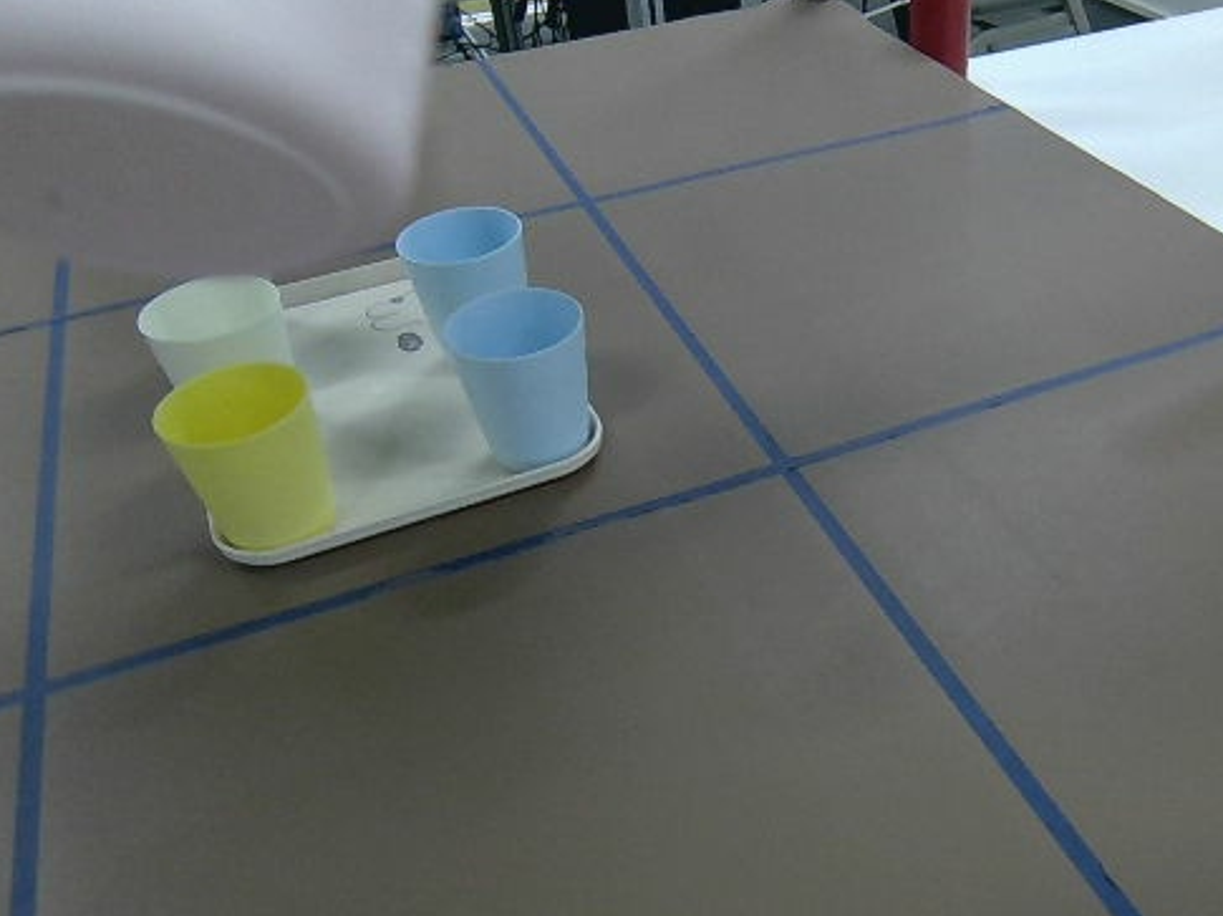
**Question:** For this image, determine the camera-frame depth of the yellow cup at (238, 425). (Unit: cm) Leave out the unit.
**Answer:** 62.4

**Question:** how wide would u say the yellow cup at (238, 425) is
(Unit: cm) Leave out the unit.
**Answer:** 6.5

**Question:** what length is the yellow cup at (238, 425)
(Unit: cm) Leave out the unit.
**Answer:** 9.8

